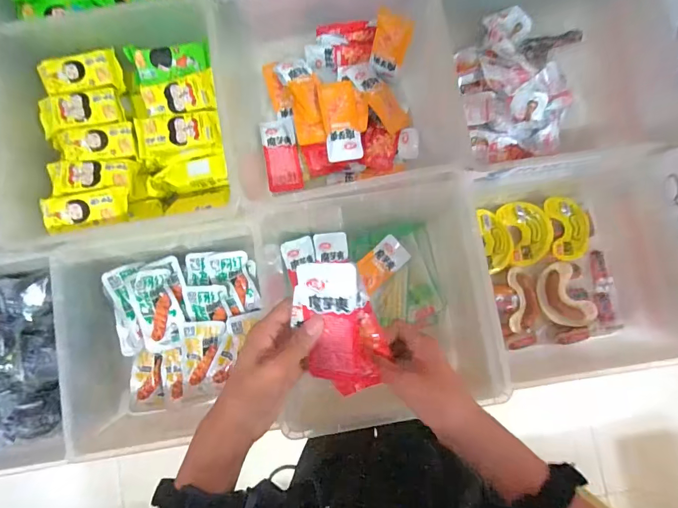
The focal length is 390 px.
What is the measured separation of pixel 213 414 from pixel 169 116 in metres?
0.407

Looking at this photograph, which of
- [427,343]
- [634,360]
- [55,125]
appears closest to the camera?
[427,343]

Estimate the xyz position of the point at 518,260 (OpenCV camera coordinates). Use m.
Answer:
(0.300, 0.010, 0.657)

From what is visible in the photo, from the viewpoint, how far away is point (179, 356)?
0.642 meters

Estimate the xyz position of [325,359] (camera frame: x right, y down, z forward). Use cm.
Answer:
(-1.3, 10.3, 38.1)

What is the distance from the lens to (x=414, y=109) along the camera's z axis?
598mm

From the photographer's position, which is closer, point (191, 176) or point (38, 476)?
point (191, 176)

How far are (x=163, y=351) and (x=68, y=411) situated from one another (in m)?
0.147

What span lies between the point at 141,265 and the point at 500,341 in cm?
56.5

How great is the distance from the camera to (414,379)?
369 millimetres

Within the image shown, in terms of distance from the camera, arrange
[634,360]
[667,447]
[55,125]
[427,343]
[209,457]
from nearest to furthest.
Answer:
[209,457]
[427,343]
[55,125]
[634,360]
[667,447]

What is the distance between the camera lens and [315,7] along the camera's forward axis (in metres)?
0.617

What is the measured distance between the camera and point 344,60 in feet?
1.976

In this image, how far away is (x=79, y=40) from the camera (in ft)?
1.815

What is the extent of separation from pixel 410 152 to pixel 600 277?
1.249 ft

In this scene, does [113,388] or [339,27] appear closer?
[339,27]

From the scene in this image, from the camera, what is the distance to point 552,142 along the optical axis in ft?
1.861

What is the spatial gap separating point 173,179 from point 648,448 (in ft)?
5.983

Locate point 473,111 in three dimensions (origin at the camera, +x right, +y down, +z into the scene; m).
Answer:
(0.198, -0.212, 0.581)

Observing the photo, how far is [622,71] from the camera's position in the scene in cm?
56.0

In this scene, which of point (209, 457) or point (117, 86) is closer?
point (209, 457)

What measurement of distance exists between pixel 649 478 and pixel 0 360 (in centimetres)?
196.4

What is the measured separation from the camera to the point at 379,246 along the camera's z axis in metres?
0.638
